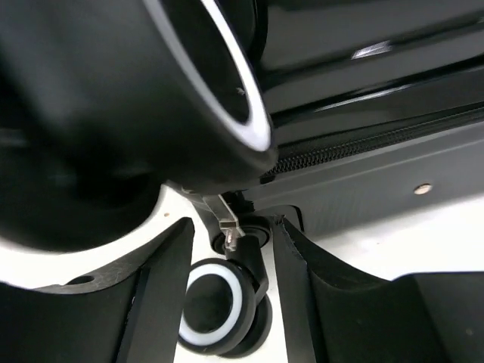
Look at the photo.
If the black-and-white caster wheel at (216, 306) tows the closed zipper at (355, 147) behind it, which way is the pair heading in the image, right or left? left
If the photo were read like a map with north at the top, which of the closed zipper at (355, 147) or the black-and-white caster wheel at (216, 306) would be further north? the closed zipper
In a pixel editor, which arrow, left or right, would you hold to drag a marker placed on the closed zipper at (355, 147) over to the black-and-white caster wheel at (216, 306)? left
